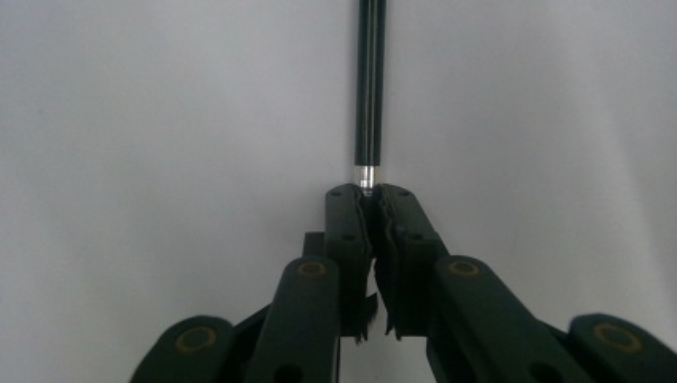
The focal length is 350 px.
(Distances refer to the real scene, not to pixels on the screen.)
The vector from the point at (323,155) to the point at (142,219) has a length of 0.060 metres.
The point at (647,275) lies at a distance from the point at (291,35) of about 0.140 metres.
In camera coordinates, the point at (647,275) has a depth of 0.116 metres.
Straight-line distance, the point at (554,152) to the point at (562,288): 0.046 metres.
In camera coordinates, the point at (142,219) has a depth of 0.108 metres.
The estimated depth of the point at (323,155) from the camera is 0.107 metres.
